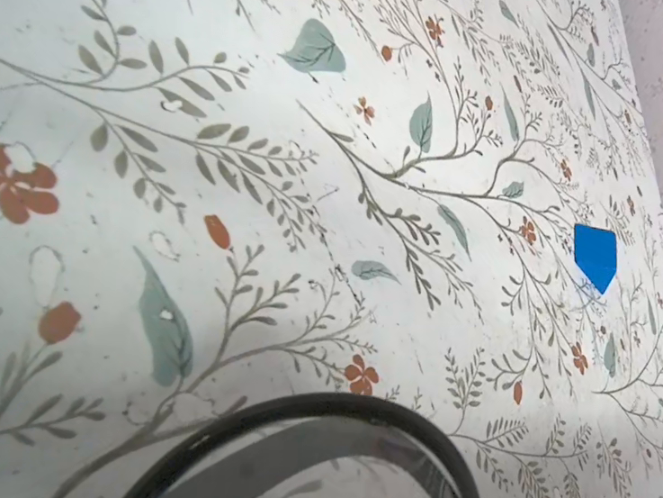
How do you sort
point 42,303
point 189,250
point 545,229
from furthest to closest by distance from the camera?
1. point 545,229
2. point 189,250
3. point 42,303

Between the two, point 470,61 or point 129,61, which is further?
point 470,61

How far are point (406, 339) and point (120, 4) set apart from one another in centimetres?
12.3

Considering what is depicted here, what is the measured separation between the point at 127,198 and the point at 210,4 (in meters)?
0.072

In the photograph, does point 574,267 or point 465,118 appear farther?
point 574,267

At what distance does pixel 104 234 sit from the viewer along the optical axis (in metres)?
0.162

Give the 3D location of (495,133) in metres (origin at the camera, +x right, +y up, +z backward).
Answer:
(0.086, 0.056, -0.316)

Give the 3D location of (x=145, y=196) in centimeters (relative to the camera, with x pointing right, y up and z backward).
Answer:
(-4.4, 1.1, -17.2)

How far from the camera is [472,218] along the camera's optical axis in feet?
0.905

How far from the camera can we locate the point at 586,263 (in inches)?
13.92

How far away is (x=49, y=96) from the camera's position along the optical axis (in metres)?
0.166

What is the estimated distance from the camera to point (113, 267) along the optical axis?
16.0cm

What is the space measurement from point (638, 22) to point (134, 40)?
640 millimetres

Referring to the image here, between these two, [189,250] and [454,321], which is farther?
[454,321]

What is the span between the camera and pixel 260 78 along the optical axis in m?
0.213

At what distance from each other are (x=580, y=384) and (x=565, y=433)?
3.7 centimetres

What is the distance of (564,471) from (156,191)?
0.210 meters

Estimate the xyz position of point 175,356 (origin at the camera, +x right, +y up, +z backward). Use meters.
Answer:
(-0.036, -0.026, -0.162)

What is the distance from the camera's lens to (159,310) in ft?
0.536

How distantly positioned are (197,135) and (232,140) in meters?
0.011

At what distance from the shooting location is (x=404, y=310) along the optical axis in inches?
8.84

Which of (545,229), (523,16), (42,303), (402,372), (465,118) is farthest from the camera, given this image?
(523,16)

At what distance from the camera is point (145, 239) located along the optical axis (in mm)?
168
